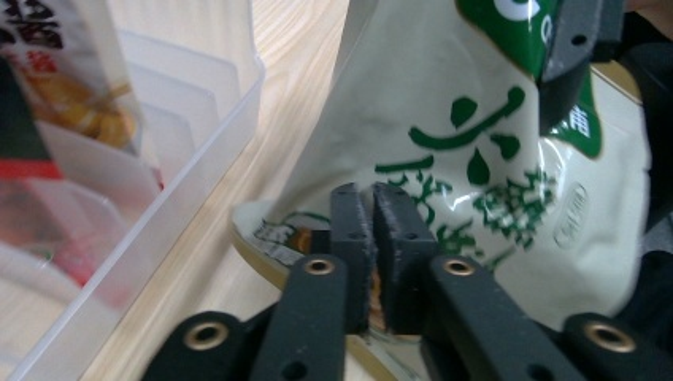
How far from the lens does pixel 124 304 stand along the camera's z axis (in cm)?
15.7

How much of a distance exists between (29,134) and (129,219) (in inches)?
2.83

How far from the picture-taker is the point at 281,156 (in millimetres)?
244

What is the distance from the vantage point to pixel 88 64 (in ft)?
0.425

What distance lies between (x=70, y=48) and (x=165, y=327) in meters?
0.125

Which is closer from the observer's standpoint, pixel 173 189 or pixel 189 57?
pixel 173 189

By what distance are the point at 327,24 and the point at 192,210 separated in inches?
10.52

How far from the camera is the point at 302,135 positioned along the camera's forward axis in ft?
0.851

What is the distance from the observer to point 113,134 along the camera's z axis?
0.508 feet

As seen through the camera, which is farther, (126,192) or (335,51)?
(335,51)

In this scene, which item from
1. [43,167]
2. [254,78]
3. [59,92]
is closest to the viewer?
[43,167]

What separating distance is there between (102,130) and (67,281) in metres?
0.067

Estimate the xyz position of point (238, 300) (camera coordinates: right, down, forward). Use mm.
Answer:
(-50, 57, 177)

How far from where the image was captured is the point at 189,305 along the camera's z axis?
0.172 m

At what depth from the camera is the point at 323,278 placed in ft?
0.206

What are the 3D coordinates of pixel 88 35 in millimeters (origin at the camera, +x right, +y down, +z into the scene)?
(-88, -55, 121)

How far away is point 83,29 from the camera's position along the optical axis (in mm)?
120
